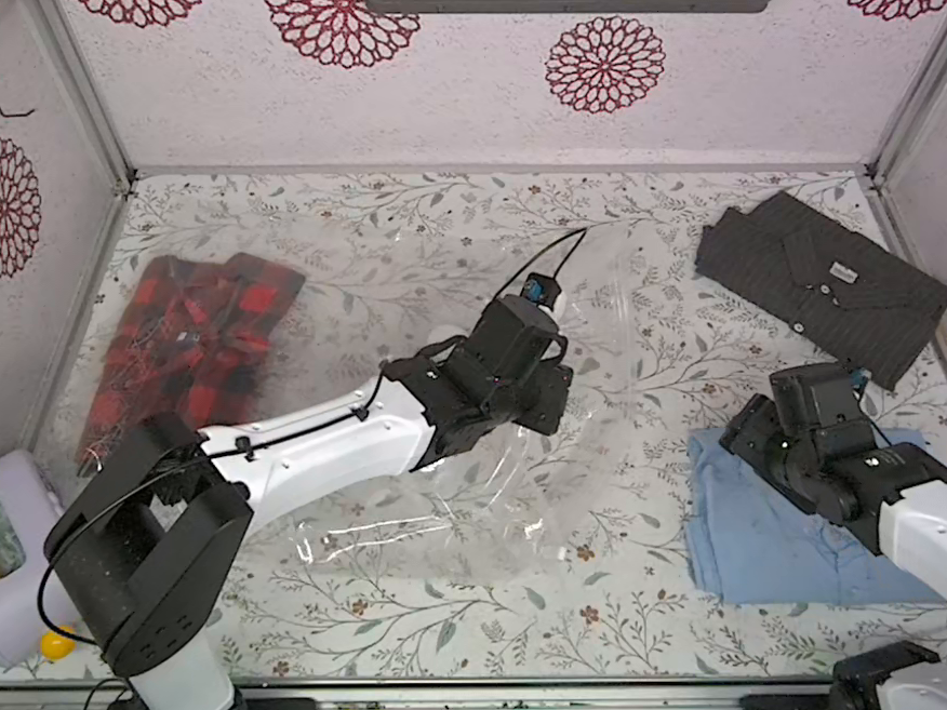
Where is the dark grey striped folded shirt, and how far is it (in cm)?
(808, 269), 109.3 cm
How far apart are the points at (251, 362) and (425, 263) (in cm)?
27.5
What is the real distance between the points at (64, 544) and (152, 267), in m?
0.68
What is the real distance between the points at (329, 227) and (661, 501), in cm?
59.1
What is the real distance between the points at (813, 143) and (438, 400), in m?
0.89
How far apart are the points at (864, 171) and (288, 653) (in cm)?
106.8
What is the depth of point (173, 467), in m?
0.50
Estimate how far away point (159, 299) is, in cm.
105.1
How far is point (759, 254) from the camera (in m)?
1.12
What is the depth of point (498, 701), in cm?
79.0
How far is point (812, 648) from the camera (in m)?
0.81
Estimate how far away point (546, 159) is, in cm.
127.2
